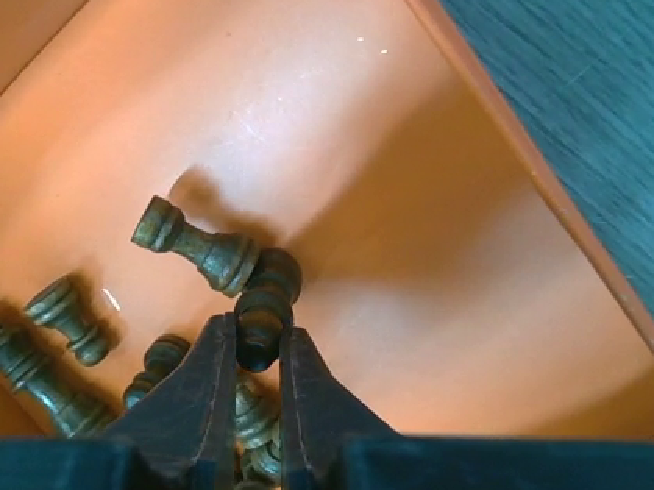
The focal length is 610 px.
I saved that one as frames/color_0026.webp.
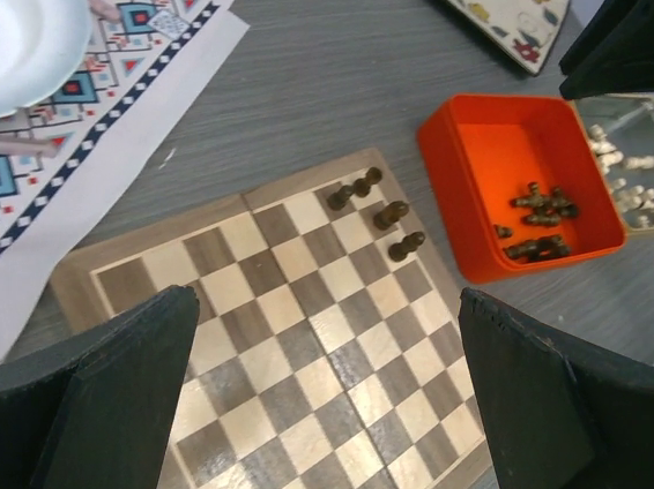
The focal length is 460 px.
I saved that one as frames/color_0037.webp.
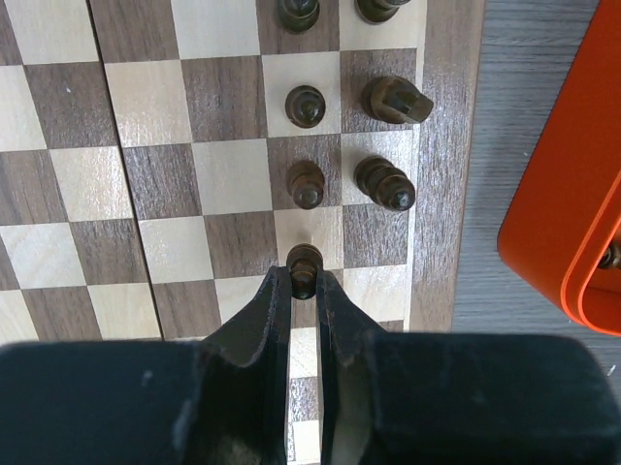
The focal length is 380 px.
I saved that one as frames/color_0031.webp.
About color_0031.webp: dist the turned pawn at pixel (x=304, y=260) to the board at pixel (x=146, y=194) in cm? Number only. 7.1
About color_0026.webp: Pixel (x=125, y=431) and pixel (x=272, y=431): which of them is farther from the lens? pixel (x=272, y=431)
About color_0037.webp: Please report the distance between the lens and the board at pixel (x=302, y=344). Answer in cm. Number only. 33.6
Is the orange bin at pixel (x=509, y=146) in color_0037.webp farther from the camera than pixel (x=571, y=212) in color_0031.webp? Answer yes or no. yes
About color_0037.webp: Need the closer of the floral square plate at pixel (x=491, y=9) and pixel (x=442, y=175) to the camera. pixel (x=442, y=175)
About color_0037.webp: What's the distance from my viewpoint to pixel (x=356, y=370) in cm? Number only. 34.5
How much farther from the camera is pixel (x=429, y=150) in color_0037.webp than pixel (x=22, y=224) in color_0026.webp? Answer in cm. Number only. 28.6
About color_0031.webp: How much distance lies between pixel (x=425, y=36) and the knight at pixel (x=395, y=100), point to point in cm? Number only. 4.6
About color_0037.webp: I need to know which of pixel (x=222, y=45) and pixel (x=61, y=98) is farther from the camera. pixel (x=222, y=45)
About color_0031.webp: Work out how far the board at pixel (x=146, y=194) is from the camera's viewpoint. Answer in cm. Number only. 15.7
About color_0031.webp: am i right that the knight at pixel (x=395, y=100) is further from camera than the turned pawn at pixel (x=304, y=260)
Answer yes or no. no
